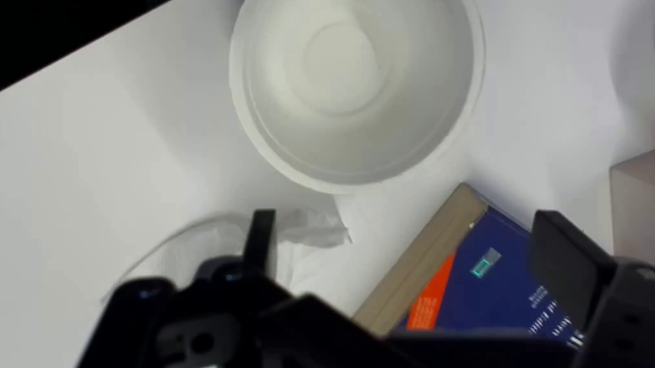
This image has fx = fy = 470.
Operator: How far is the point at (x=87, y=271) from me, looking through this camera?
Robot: Approximately 363 millimeters
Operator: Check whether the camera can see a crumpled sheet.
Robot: Yep
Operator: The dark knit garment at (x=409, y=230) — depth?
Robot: I can't tell, because I don't see any dark knit garment.
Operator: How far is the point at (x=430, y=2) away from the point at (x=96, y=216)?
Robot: Approximately 281 millimeters
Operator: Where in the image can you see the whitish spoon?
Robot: I'd need a view that shows the whitish spoon, and this one doesn't.
